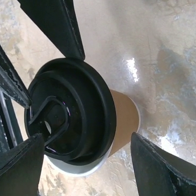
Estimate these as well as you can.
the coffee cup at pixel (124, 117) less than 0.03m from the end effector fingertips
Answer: No.
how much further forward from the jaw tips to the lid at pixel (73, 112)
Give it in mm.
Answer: About 13mm.
